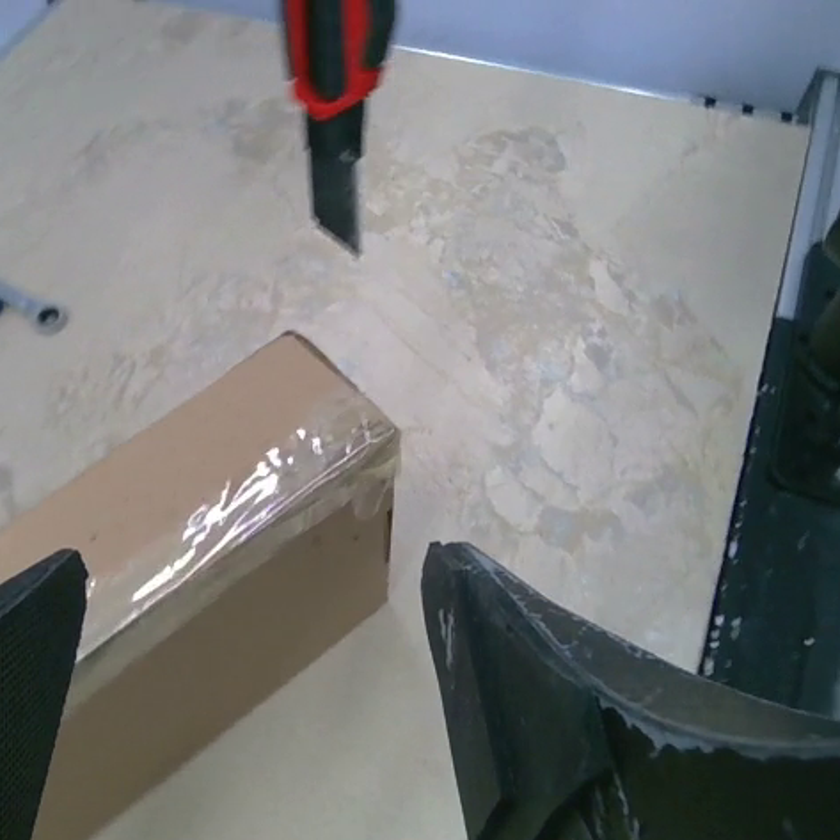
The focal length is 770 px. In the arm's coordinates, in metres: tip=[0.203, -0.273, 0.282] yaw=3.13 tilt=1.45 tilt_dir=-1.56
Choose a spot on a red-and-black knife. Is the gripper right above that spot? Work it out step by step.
Red-and-black knife: at (348, 43)
Where the gripper would land: (360, 795)
Gap right in the image ≈ 0.023 m
Gap up in the image ≈ 0.144 m
Image right, in the arm's axes = (cos(yaw), sin(yaw)) = (cos(3.13), sin(3.13)) = (-1.000, 0.012)
Image up, in the arm's axes = (-sin(yaw), cos(yaw)) = (-0.012, -1.000)
Move = gap right × image right + gap up × image up = 0.023 × (-1.000, 0.012) + 0.144 × (-0.012, -1.000) = (-0.025, -0.144) m
Target = tip + move = (0.203, -0.273) + (-0.025, -0.144) = (0.178, -0.417) m
Length of the move = √((-0.025)² + (-0.144)²) = 0.146 m
Lined up (within 0.02 m)? 0.146 ≥ 0.02, so no
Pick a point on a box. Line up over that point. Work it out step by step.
Box: at (224, 519)
Where the gripper would land: (360, 795)
Gap right in the image ≈ -0.029 m
Gap up in the image ≈ 0.053 m
Image right, in the arm's axes = (cos(yaw), sin(yaw)) = (cos(3.13), sin(3.13)) = (-1.000, 0.012)
Image up, in the arm's axes = (-sin(yaw), cos(yaw)) = (-0.012, -1.000)
Move = gap right × image right + gap up × image up = -0.029 × (-1.000, 0.012) + 0.053 × (-0.012, -1.000) = (0.028, -0.053) m
Target = tip + move = (0.203, -0.273) + (0.028, -0.053) = (0.231, -0.326) m
Length of the move = √(0.028² + (-0.053)²) = 0.060 m
Already lined up (within 0.02 m)? 0.060 ≥ 0.02, so no
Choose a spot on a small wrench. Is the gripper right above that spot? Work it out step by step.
Small wrench: at (52, 318)
Where the gripper would land: (360, 795)
Gap right in the image ≈ -0.206 m
Gap up in the image ≈ 0.313 m
Image right, in the arm's axes = (cos(yaw), sin(yaw)) = (cos(3.13), sin(3.13)) = (-1.000, 0.012)
Image up, in the arm's axes = (-sin(yaw), cos(yaw)) = (-0.012, -1.000)
Move = gap right × image right + gap up × image up = -0.206 × (-1.000, 0.012) + 0.313 × (-0.012, -1.000) = (0.202, -0.315) m
Target = tip + move = (0.203, -0.273) + (0.202, -0.315) = (0.405, -0.588) m
Length of the move = √(0.202² + (-0.315)²) = 0.374 m
Lined up (within 0.02 m)? 0.374 ≥ 0.02, so no
